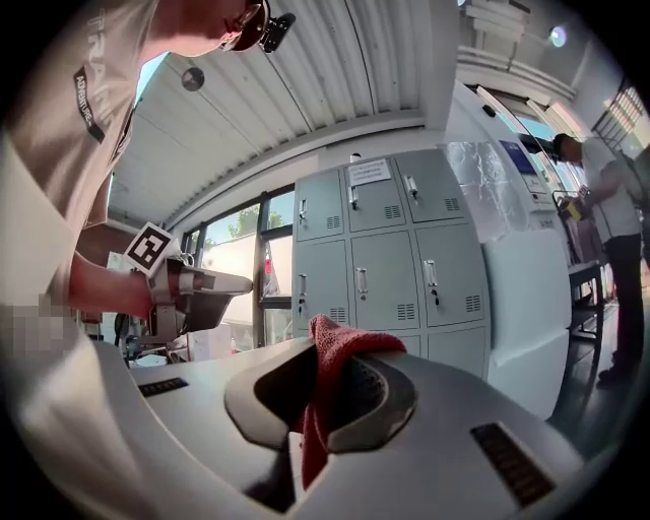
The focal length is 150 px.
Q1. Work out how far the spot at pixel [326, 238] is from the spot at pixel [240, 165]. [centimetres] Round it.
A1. 203 cm

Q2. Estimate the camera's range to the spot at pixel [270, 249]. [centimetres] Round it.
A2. 184 cm

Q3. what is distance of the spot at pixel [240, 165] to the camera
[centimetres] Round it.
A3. 180 cm

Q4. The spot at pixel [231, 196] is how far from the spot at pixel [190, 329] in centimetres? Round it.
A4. 245 cm

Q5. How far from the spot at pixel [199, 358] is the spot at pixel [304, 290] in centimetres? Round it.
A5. 139 cm

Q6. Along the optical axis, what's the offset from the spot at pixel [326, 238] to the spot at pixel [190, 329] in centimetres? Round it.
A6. -57 cm

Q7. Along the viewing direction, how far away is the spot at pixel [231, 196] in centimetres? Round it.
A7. 200 cm

